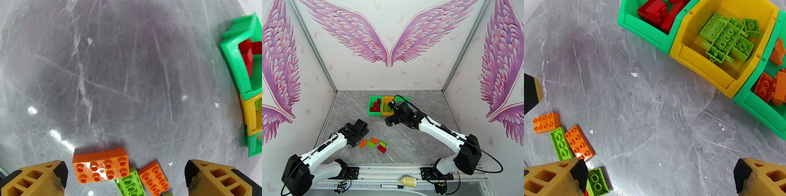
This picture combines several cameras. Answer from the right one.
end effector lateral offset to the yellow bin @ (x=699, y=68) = 5.8 cm to the right
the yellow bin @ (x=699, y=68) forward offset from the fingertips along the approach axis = 18.3 cm
